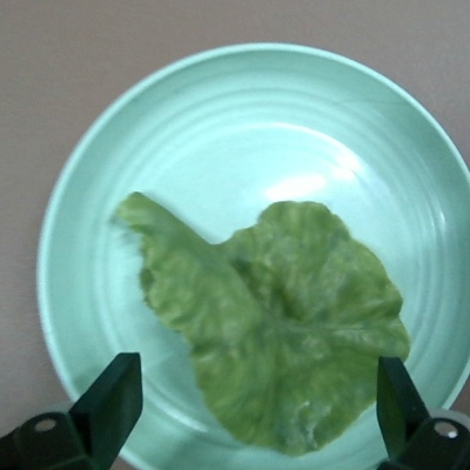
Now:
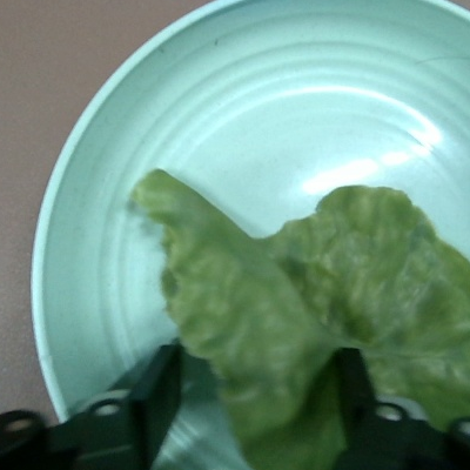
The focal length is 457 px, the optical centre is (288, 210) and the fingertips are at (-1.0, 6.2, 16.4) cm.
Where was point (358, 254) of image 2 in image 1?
[290, 253]
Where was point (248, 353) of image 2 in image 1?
[208, 326]
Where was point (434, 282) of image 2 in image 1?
[349, 272]
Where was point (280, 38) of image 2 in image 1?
[227, 87]
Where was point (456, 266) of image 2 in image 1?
[365, 258]
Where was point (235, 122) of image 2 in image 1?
[193, 152]
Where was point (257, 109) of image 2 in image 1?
[211, 141]
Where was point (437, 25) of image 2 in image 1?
[347, 77]
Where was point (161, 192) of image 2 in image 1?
[139, 209]
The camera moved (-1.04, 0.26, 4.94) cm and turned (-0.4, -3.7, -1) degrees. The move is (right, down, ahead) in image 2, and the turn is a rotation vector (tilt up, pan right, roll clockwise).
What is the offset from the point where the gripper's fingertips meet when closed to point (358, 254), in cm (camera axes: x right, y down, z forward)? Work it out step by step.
Same point in image 1: (290, 253)
Lens distortion: small
With the camera's turn undone = (290, 253) rotated by (0.4, 3.7, 1) degrees = (319, 250)
Parallax in x = 319 − 358 = -39 px
Pixels from centre = 319 − 288 = 31 px
Depth = (focal length × move right − pixels from centre × move ahead) ÷ parallax = (457 × (-1.04) − 31 × 4.94) ÷ (-39) = (-475.28 − 153.14) ÷ (-39) = -628.42 ÷ (-39) = 16.1 cm
Right of the camera = (x − centre x) × depth ÷ focal length = (358 − 288) × 16.1 ÷ 457 = 2.5 cm
Down from the camera = (y − centre y) × depth ÷ focal length = (254 − 210) × 16.1 ÷ 457 = 1.6 cm
From the fingertips = (right, down, depth) − fingertips = (2.5, 1.6, 16.1) − (-1.0, 6.2, 16.4) = (3.5, -4.6, -0.3) cm
Would the fingertips close on that exact spot? no
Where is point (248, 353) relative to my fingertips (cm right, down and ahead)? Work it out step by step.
Same point in image 1: (208, 326)
Lens distortion: small
With the camera's turn undone = (208, 326) rotated by (0.4, 3.7, 1) degrees = (236, 320)
Parallax in y = 320 − 353 = -33 px
Pixels from centre = 320 − 210 = 110 px
Depth = (focal length × move down − pixels from centre × move ahead) ÷ parallax = (457 × 0.26 − 110 × 4.94) ÷ (-33) = (118.82 − 543.4) ÷ (-33) = -424.58 ÷ (-33) = 12.9 cm
Right of the camera = (x − centre x) × depth ÷ focal length = (248 − 288) × 12.9 ÷ 457 = -1.1 cm
Down from the camera = (y − centre y) × depth ÷ focal length = (353 − 210) × 12.9 ÷ 457 = 4.0 cm
From the fingertips = (right, down, depth) − fingertips = (-1.1, 4.0, 12.9) − (-1.0, 6.2, 16.4) = (-0.1, -2.2, -3.5) cm
Would the fingertips close on that exact spot? no
